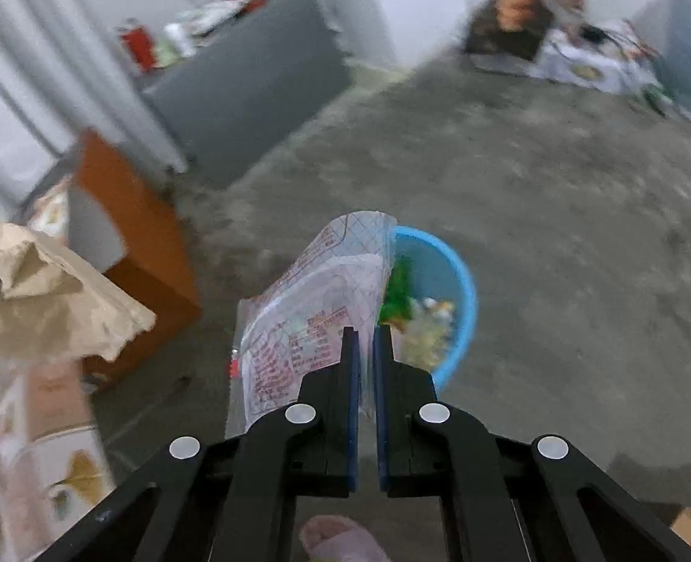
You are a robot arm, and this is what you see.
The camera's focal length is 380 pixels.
Is distance camera to pixel (303,429) smaller than 0.043 metres?

No

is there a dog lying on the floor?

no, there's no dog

What depth does the camera see the blue basin located at (454,286) at? Measure in m.

0.469 metres

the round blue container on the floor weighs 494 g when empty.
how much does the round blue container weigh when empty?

494 g

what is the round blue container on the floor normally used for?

holding things, like trash

At what distance from the camera does pixel (208,268) appear? Measure in m.

0.931 metres

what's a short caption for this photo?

gripper holding a crumpled plastic bag

